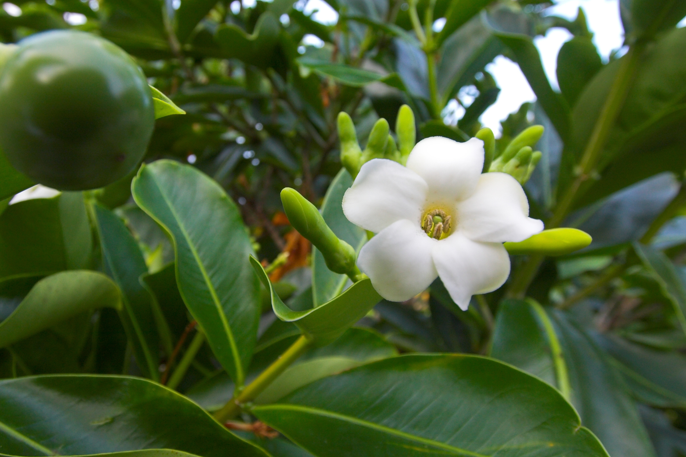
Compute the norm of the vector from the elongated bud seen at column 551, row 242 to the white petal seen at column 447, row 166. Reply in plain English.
Going straight from the elongated bud seen at column 551, row 242 to the white petal seen at column 447, row 166 covers 4.6 centimetres.

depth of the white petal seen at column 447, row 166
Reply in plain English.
The distance from the camera to the white petal seen at column 447, row 166 is 23.3 centimetres.

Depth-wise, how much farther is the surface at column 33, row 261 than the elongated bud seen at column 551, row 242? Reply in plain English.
Along the depth axis, the surface at column 33, row 261 lies beyond the elongated bud seen at column 551, row 242 by 9.2 centimetres.

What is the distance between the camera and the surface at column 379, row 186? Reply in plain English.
From the lens, the surface at column 379, row 186 is about 22.0 centimetres away.

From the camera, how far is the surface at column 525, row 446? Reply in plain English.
From where the picture was taken, the surface at column 525, row 446 is about 24.3 centimetres away.

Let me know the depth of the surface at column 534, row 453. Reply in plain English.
The distance from the camera to the surface at column 534, row 453 is 24.0 centimetres.

